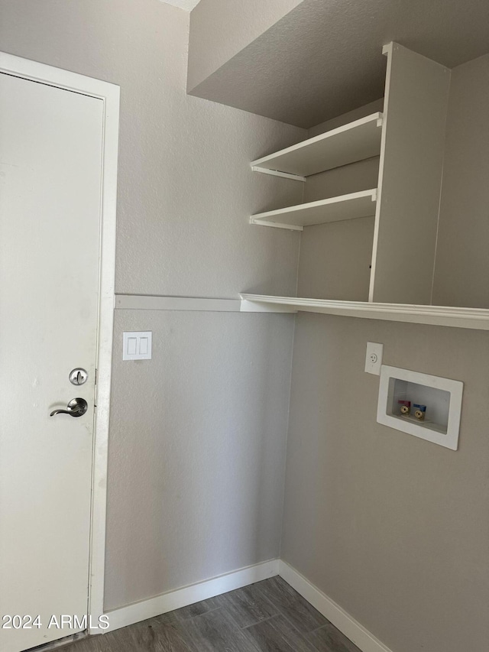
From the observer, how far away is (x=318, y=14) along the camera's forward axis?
1.26m

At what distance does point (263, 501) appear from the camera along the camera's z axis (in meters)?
2.26

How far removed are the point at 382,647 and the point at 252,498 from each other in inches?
31.5

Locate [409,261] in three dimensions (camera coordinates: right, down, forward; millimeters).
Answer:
(555, -218, 1485)

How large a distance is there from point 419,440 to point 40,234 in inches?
61.5

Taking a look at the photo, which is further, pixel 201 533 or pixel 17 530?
pixel 201 533

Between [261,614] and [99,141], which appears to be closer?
[99,141]

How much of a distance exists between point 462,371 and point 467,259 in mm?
364

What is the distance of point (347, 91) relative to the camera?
1752mm

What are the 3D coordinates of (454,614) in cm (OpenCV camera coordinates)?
(70, 96, 147)

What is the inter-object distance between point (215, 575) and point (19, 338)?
4.73 feet

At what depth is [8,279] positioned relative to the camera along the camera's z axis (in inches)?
61.4

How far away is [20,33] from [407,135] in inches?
52.9

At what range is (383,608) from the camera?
1.73 m

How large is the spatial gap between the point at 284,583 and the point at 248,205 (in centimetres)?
188

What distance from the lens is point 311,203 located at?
169 cm

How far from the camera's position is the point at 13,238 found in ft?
5.11

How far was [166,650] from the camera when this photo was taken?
1.77 m

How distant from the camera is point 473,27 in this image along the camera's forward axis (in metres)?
1.30

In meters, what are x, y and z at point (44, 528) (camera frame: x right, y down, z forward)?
(-0.77, 0.78, 1.70)

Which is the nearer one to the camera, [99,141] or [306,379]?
[99,141]
